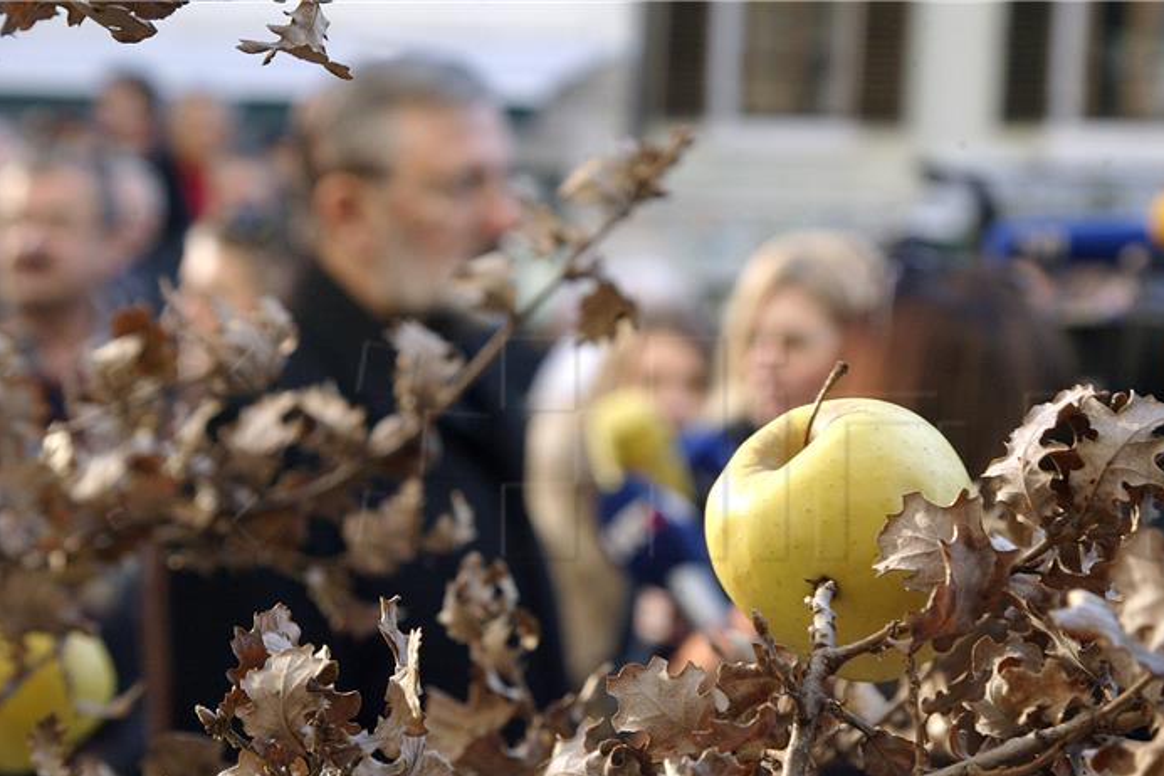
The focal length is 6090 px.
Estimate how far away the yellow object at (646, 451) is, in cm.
442.2
